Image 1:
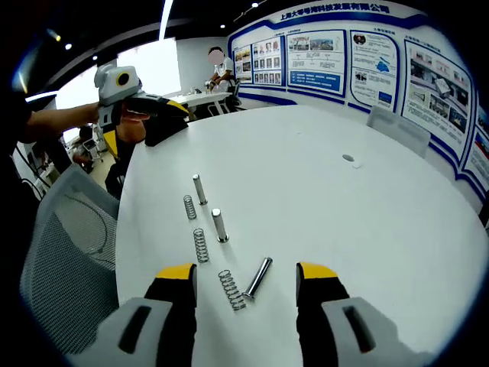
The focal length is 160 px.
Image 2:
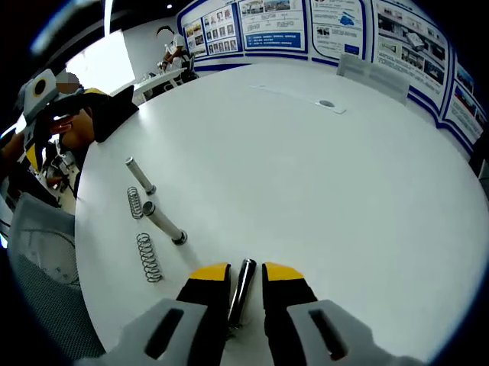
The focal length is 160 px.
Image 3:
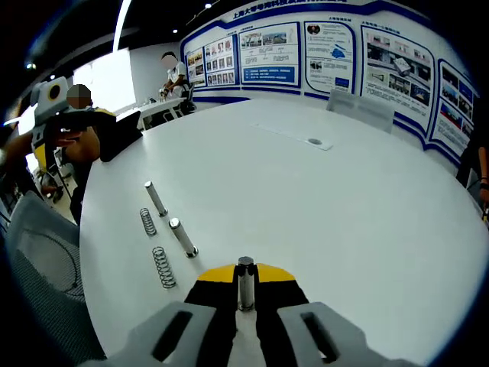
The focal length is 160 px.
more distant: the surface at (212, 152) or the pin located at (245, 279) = The surface at (212, 152)
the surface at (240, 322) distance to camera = 11.2 cm
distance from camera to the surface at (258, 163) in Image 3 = 32.4 cm
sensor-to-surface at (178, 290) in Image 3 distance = 13.5 cm
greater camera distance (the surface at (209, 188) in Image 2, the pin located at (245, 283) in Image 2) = The surface at (209, 188) in Image 2
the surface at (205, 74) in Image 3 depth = 297.5 cm
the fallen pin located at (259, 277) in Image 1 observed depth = 16.7 cm
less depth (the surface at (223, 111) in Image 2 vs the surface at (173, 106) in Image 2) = The surface at (223, 111) in Image 2
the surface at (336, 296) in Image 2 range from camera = 9.6 cm
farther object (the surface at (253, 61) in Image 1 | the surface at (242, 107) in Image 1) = The surface at (242, 107) in Image 1
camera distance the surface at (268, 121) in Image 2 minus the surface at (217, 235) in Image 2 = 12.3 cm
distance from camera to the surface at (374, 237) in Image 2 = 12.0 cm
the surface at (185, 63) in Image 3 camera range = 321.0 cm
